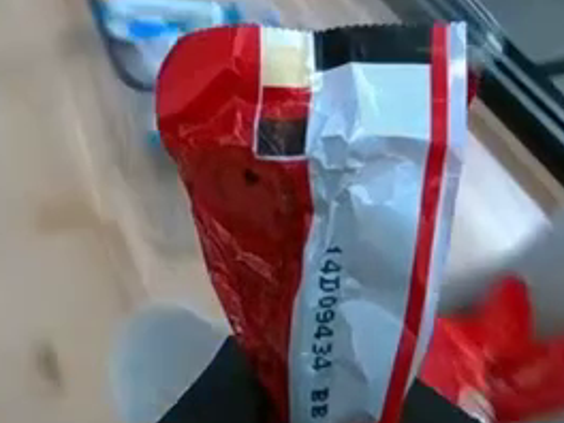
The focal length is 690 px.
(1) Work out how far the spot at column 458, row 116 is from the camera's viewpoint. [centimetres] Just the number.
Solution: 7.2
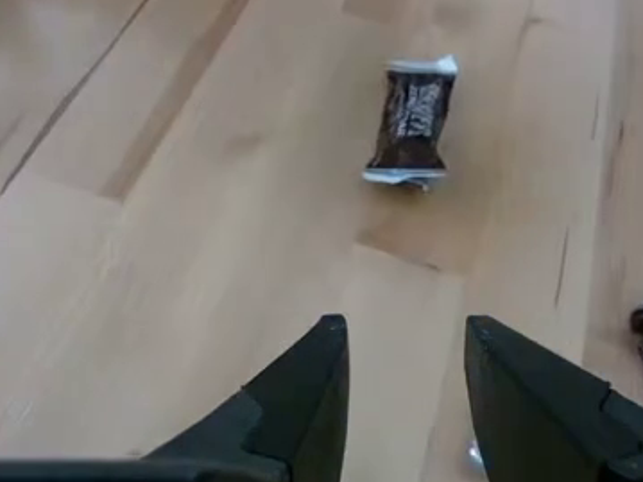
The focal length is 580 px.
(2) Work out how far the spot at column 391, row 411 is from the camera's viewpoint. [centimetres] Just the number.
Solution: 18.8
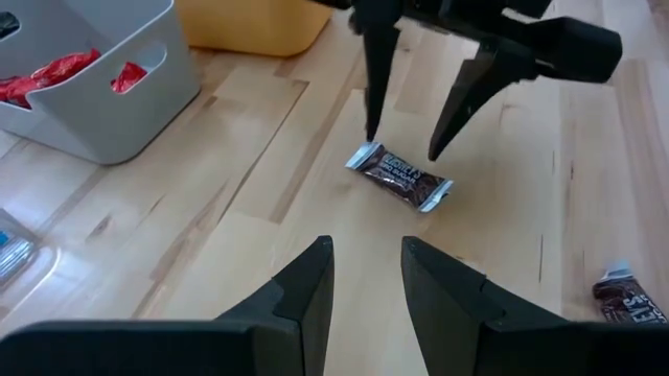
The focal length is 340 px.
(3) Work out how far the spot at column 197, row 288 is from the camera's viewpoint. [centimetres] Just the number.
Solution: 21.2
